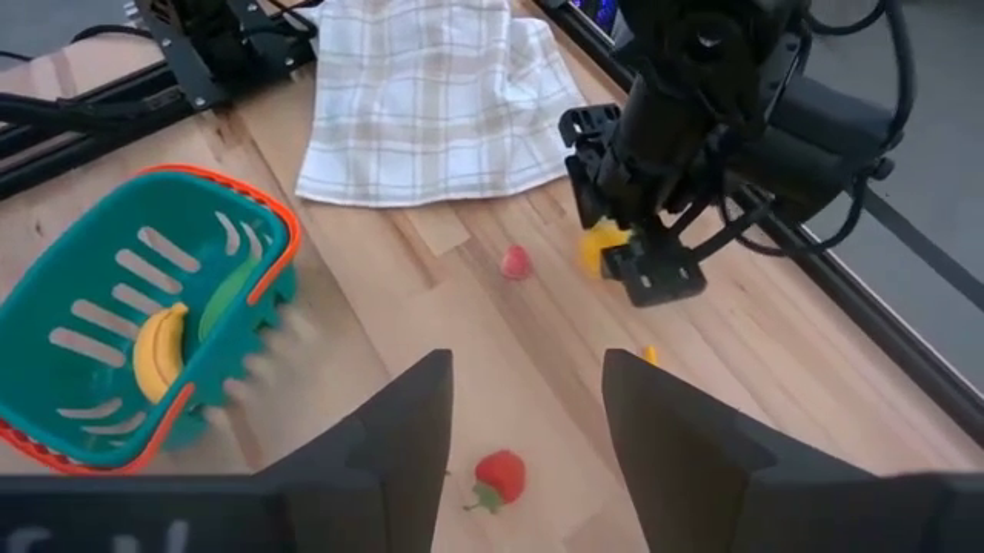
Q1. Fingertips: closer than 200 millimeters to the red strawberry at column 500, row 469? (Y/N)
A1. N

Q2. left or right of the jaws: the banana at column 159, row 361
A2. For the banana at column 159, row 361, it's left.

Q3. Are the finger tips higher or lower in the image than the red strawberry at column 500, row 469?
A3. The finger tips are higher in the image.

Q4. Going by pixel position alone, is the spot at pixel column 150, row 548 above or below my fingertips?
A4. In the photo, the spot at pixel column 150, row 548 is below the fingertips.

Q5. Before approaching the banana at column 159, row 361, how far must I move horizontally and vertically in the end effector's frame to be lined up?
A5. To center the banana at column 159, row 361 on the tool axis, the gripper moves 28.5 centimeters to the left and 15.4 centimeters down.

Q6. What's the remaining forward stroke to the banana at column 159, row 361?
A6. Still 26.6 centimeters.

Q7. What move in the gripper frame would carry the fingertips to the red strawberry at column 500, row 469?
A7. It's 0.1 centimeters to the left, 21.9 centimeters down and 21.5 centimeters forward in the gripper's frame.

